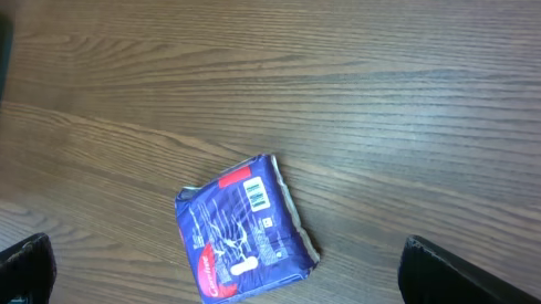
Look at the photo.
For a 8.7 cm opening, is the purple pack near (251, 252) narrow enough? True or false? Answer: false
Along the viewing direction, how far away is the purple pack near (251, 252)? Round it. Answer: about 36 cm
